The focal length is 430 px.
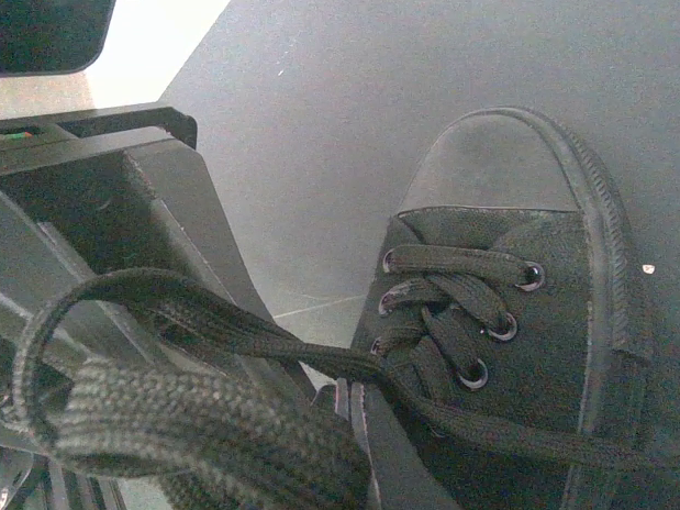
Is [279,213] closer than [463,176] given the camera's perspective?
No

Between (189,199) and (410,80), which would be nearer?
(189,199)

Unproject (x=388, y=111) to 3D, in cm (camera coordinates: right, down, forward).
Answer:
(3.0, -8.9, 26.7)

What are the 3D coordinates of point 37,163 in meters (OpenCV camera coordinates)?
(-0.065, -0.020, 0.092)

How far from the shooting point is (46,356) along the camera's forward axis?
7.5 cm

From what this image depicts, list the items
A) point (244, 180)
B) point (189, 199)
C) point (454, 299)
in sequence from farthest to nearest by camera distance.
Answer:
point (244, 180) → point (454, 299) → point (189, 199)

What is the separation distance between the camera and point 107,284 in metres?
0.079

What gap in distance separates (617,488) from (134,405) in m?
0.130

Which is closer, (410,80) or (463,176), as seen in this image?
(463,176)

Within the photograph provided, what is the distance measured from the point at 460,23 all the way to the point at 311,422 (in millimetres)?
275

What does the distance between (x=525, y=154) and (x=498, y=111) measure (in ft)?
0.078

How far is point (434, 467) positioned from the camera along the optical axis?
0.345 feet

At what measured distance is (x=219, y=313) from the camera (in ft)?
0.300

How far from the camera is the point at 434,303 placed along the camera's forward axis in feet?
0.429

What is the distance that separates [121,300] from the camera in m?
0.081

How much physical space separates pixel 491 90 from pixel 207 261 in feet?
0.615

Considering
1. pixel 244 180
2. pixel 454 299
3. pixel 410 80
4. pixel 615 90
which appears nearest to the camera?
pixel 454 299

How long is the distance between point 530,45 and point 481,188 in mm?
130

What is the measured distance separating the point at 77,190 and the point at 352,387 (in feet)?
0.254

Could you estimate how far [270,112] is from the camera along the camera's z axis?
361 mm

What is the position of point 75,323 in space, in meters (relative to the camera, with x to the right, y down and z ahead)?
(-0.047, 0.012, 0.076)

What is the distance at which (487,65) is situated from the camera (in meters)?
0.234

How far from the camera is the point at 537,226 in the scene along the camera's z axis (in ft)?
0.417
